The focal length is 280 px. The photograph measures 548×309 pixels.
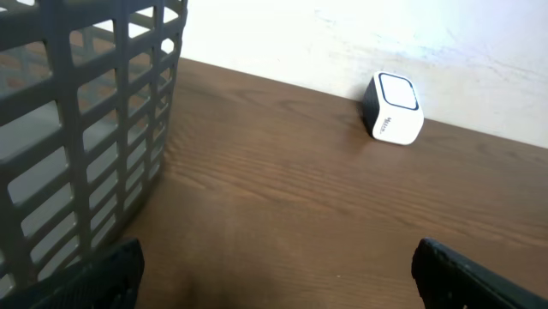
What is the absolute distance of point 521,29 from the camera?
0.524 metres

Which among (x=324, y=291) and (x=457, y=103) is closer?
(x=324, y=291)

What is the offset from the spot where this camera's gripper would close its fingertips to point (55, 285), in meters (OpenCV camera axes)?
(-0.049, -0.004, -0.033)

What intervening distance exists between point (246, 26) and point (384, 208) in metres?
0.412

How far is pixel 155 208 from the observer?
28.5 cm

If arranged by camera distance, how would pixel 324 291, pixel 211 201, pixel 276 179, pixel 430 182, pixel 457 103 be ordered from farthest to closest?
pixel 457 103
pixel 430 182
pixel 276 179
pixel 211 201
pixel 324 291

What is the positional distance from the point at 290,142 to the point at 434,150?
0.996 ft

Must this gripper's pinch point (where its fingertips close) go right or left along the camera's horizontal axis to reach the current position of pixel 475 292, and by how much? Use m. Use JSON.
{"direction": "right", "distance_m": 0.050}

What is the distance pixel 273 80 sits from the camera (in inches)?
23.53

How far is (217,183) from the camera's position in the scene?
33.1 cm

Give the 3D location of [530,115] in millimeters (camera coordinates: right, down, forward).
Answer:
(586, -91, 633)

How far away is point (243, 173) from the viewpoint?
13.99 inches

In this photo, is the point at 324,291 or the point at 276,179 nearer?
the point at 324,291

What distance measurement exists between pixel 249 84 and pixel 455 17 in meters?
0.409

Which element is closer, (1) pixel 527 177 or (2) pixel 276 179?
(2) pixel 276 179

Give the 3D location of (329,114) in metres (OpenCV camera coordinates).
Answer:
(0.104, -0.078, 0.539)

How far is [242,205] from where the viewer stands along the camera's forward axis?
0.316 m

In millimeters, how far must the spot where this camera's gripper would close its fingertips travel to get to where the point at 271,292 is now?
178

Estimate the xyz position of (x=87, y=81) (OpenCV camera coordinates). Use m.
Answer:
(-0.084, -0.033, 0.124)

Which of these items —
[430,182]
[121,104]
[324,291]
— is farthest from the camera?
[430,182]

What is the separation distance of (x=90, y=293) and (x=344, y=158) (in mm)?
400

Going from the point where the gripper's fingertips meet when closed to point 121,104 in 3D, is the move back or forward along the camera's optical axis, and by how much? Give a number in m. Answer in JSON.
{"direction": "forward", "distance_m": 0.064}

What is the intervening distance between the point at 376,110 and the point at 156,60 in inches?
15.77

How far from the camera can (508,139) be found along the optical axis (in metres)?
0.675

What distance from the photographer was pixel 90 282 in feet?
0.235

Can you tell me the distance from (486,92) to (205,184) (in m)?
0.636

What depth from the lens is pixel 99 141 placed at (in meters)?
0.151
